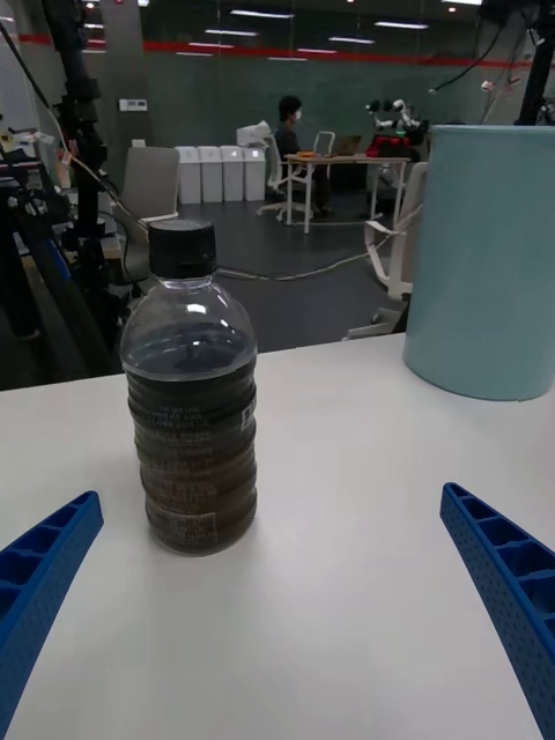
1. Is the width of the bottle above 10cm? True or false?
false
